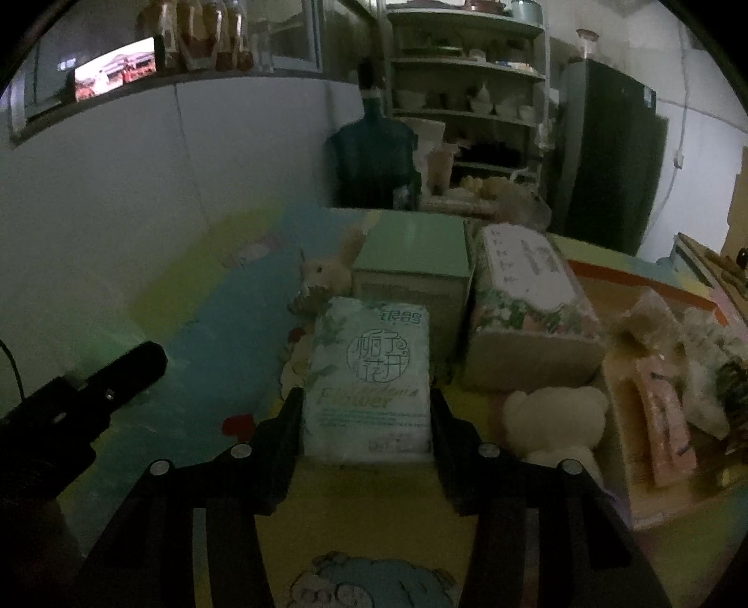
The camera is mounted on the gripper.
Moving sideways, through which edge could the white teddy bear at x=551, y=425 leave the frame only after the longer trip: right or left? left
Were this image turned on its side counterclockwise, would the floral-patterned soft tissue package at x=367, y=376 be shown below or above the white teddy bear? below
